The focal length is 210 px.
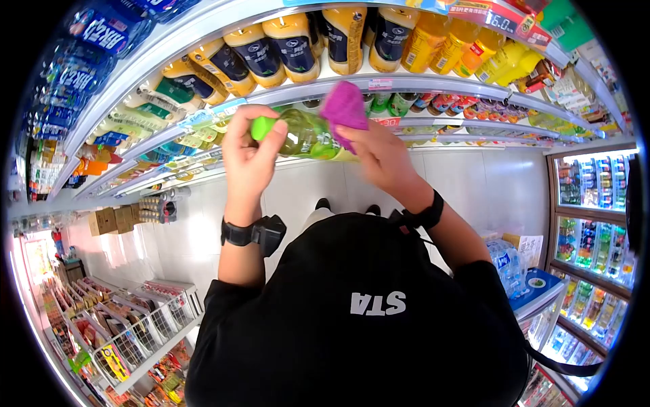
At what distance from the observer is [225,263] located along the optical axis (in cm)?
32.3

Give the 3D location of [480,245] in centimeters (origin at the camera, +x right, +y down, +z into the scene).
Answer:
(28.9, 7.6, 30.5)

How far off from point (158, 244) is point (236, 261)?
6.273 ft

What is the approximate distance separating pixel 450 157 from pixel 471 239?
44.95 inches

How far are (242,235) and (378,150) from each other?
22.4 cm

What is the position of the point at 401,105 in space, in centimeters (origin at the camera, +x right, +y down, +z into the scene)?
(21.0, -27.6, 50.0)

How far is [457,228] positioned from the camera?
315mm

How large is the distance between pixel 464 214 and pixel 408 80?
1.308 m

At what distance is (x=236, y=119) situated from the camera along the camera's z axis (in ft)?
0.637

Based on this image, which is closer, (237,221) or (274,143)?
(274,143)

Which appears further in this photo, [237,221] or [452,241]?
[452,241]

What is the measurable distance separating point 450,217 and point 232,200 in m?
0.349

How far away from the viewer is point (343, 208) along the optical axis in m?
1.380

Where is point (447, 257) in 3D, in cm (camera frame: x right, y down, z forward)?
(23.7, 10.0, 34.5)

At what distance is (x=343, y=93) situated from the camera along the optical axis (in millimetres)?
234

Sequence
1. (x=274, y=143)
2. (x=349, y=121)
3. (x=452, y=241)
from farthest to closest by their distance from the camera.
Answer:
(x=452, y=241) → (x=349, y=121) → (x=274, y=143)

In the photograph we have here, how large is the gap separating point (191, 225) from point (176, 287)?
22.36 inches

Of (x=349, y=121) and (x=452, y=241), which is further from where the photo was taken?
(x=452, y=241)

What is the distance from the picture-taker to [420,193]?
0.958 ft

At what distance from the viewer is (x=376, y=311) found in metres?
0.182

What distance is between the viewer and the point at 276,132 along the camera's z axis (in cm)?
20.8

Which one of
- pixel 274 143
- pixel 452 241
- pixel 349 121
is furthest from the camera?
pixel 452 241

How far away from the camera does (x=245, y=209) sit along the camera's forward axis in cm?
26.3
